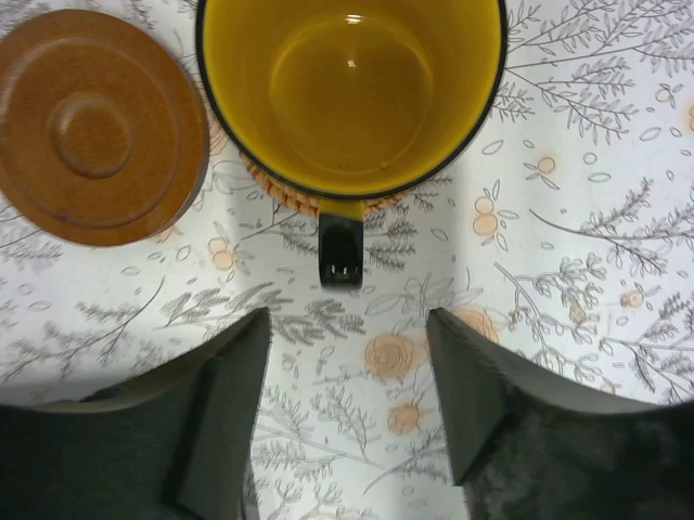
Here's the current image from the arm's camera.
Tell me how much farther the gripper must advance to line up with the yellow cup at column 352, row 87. Estimated 10.8 centimetres.
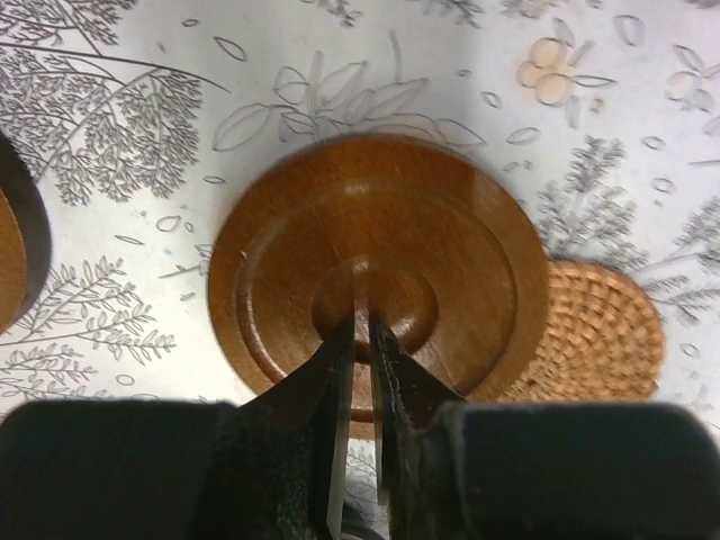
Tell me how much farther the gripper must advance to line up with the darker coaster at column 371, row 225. Estimated 1.2 centimetres.
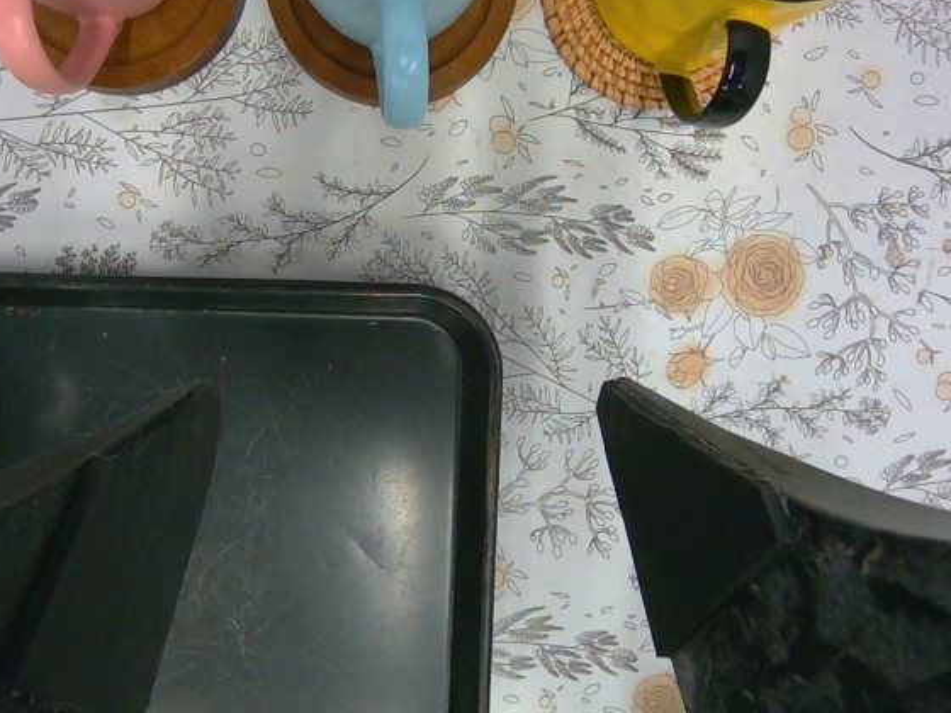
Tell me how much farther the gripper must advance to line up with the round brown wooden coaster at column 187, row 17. Estimated 19.3 centimetres.
